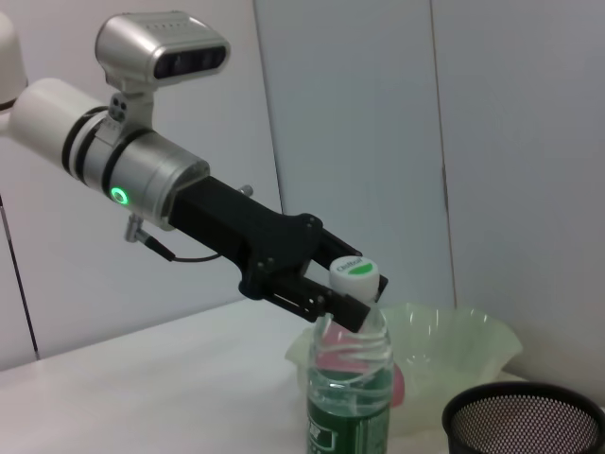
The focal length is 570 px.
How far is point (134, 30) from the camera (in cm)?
34.4
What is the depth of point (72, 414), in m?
0.609
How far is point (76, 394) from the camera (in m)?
0.656
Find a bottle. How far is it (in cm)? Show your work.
Pixel: (350, 390)
Opposite edges: (310, 355), (391, 355)
Apparent span = 391 - 310 = 81 px
Physical span ≈ 5.4 cm
Depth = focal length · physical span / apparent span = 570 · 5.4 / 81 = 38.0 cm
